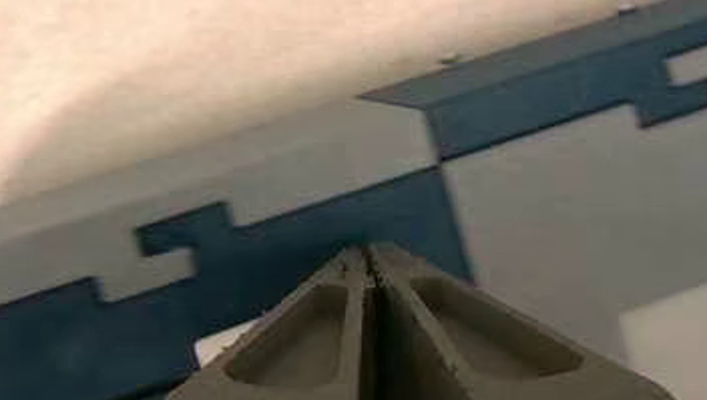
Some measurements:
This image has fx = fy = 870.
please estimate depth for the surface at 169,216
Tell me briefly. Roughly 0.146m.
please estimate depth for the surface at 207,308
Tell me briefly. Roughly 0.150m.
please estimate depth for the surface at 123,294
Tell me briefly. Roughly 0.147m.
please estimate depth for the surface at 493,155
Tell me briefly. Roughly 0.155m.
